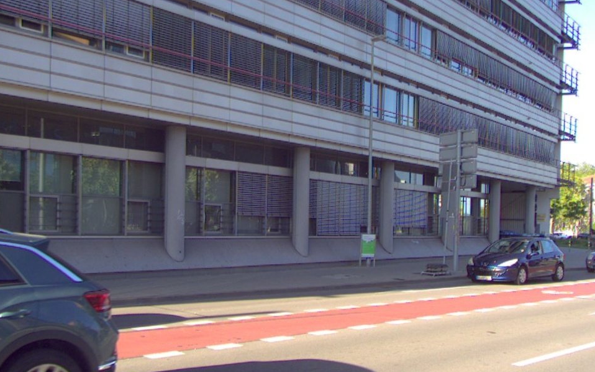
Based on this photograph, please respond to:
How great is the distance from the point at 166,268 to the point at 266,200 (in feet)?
18.3

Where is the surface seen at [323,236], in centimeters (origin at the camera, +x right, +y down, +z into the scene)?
(100, 193, 2446)

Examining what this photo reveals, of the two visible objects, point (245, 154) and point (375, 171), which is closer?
point (245, 154)

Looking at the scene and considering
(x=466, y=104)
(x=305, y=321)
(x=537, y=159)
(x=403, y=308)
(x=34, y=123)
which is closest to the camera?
(x=305, y=321)

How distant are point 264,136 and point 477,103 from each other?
16.5 metres

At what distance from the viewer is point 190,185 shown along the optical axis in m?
19.9

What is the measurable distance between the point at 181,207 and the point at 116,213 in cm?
191

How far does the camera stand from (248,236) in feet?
69.6

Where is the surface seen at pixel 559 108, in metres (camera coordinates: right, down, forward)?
(19.11, -5.35, 47.74)

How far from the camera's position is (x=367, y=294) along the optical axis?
610 inches

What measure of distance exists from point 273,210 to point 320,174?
299 cm

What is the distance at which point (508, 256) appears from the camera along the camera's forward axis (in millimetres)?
20232

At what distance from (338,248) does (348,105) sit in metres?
5.35

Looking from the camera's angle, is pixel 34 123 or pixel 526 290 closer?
pixel 34 123

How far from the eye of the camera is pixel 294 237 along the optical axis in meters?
22.8

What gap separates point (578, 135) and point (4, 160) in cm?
4241

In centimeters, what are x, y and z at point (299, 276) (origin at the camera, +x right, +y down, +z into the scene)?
(3, 267, 1884)

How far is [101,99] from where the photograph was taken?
1579 cm

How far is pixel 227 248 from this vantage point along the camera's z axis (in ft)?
65.3

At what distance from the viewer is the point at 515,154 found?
37035mm

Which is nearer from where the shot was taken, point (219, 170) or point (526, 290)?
point (526, 290)

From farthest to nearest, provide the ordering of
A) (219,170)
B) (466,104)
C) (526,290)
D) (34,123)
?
(466,104) → (219,170) → (526,290) → (34,123)

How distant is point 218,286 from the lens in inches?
604
